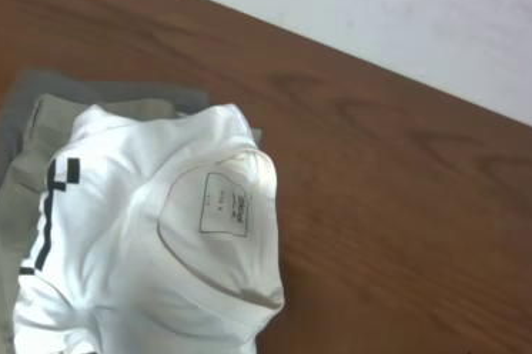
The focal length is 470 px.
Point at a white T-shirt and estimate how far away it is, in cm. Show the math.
Pixel: (151, 290)
Edges: (39, 226), (277, 251)
Size in the image = √((277 - 39)² + (251 - 226)²) = 239 px
Physical size ≈ 19.0 cm
Distance from the camera = focal length × physical size / size in the image = 470 × 19.0 / 239 = 37.4 cm
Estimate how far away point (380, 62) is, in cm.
64.6
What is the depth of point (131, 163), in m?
0.379
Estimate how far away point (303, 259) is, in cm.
49.7
